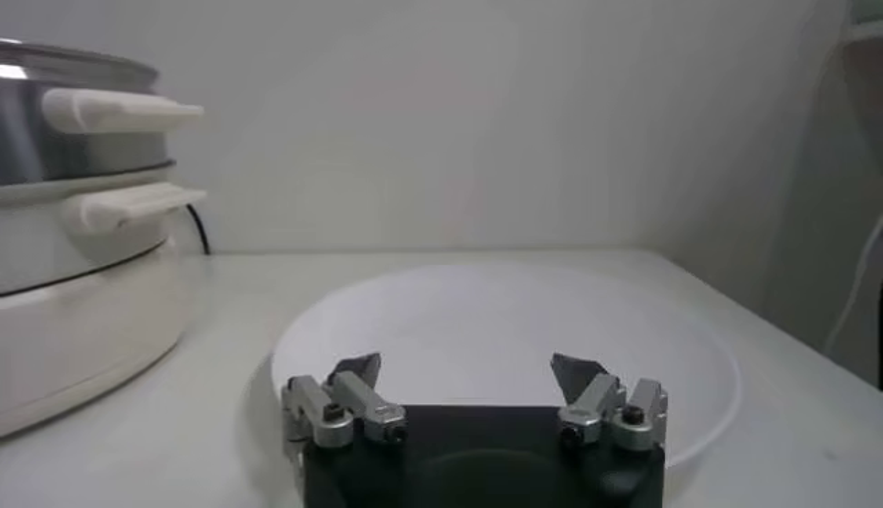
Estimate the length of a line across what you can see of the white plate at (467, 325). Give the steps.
Real size ≈ 30.2 cm
Opposite edges: (315, 305), (740, 391)
Apparent size = √((740 - 315)² + (391 - 305)²) = 434 px
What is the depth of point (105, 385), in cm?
30.5
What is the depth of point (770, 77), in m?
0.585
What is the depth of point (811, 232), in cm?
65.0
